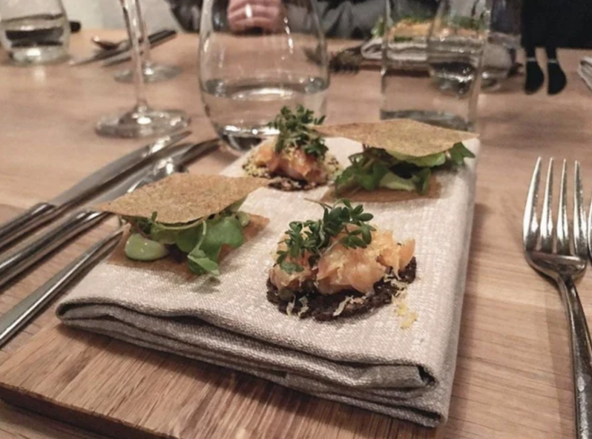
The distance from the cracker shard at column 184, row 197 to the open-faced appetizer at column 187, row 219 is 3 cm.
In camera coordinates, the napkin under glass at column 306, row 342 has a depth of 34 cm.
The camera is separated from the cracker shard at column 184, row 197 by 42 cm.
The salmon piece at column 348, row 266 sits 36 cm from the camera.
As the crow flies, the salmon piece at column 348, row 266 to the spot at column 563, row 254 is 13 cm.
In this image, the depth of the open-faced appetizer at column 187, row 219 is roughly 39 cm.
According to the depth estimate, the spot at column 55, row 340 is 38 cm from the camera.
